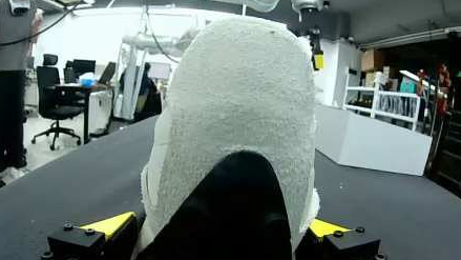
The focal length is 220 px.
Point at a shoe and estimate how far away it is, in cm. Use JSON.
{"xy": [241, 102], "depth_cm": 6.8}
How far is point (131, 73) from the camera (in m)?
1.974
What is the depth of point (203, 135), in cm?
6.9
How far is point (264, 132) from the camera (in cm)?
6.9
